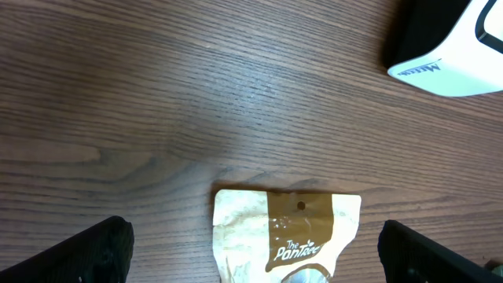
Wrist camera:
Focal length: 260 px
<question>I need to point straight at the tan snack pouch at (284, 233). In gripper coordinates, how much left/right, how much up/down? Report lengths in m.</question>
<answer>It's 0.026m right and 0.084m down.</answer>
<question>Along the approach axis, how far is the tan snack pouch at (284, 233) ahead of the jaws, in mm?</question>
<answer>Approx. 82mm.</answer>
